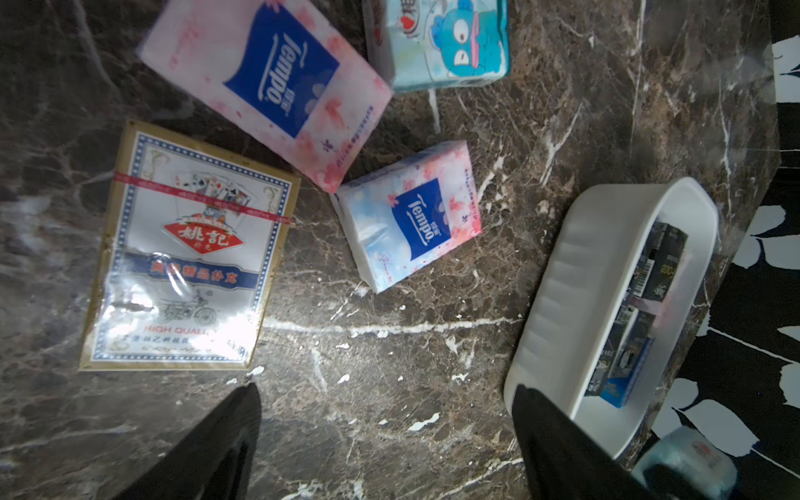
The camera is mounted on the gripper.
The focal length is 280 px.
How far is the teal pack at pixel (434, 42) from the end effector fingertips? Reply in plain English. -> Approximately 13.9 cm.
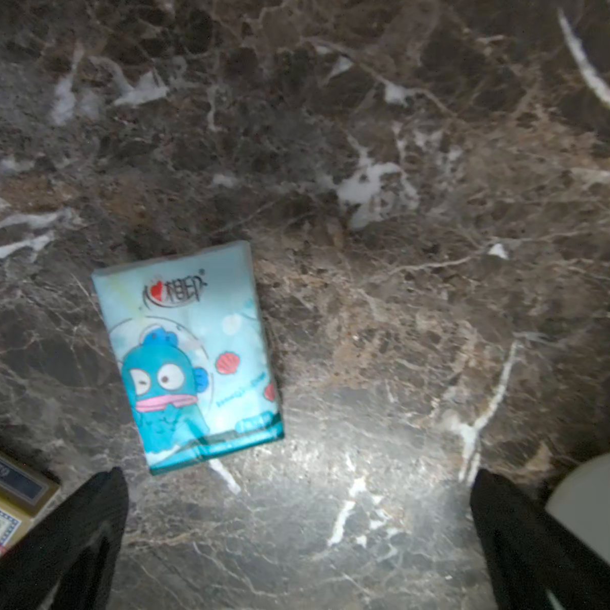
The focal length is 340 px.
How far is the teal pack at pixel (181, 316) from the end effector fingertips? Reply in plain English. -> Approximately 6.6 cm.
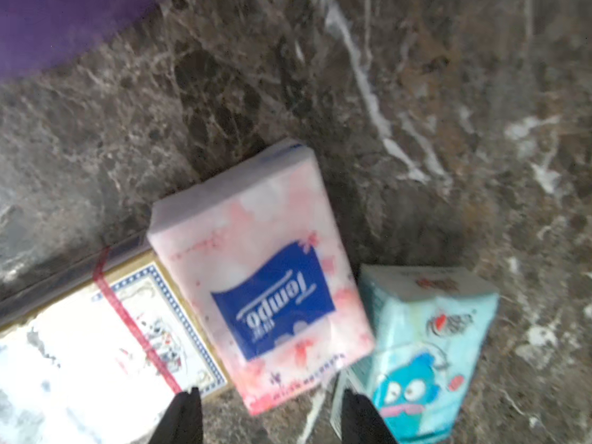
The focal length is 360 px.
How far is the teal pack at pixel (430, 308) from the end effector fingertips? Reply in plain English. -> Approximately 6.8 cm.
